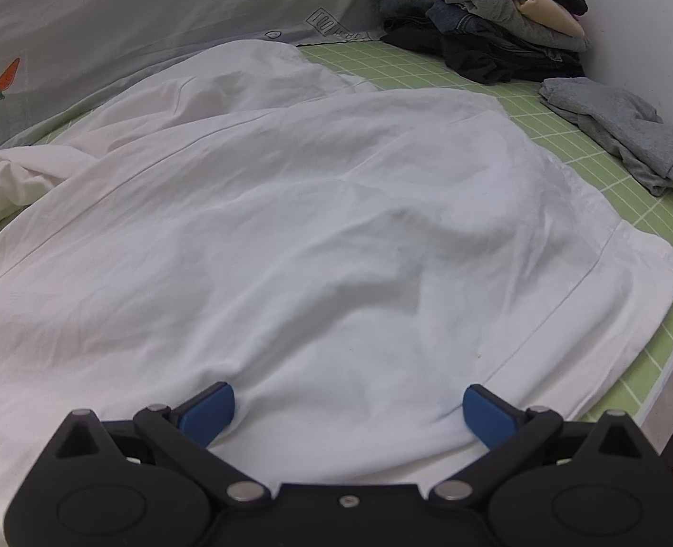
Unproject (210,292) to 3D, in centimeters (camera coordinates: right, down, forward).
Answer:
(-6.5, 0.9, 17.6)

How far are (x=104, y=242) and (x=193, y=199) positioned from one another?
69 millimetres

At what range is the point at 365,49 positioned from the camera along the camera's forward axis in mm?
508

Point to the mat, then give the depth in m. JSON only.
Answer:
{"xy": [649, 210], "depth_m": 0.264}

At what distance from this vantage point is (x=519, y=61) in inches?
17.16

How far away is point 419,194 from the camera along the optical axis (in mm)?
208

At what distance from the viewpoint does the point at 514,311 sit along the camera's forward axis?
0.176 metres

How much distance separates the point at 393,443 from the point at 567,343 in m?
0.109

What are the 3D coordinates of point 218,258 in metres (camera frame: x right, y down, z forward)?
(-0.064, -0.008, 0.186)

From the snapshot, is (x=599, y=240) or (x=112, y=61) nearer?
(x=599, y=240)

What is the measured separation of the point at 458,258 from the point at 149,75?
1.761ft

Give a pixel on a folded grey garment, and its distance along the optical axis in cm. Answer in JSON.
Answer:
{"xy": [630, 129], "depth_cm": 31.5}

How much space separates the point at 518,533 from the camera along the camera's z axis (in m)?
0.037

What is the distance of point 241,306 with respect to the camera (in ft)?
0.552

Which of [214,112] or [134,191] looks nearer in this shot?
[134,191]

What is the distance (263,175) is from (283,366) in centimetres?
13.1

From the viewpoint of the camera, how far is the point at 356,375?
15.2cm

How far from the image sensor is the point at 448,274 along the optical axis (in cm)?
18.6

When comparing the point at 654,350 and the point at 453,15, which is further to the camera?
the point at 453,15
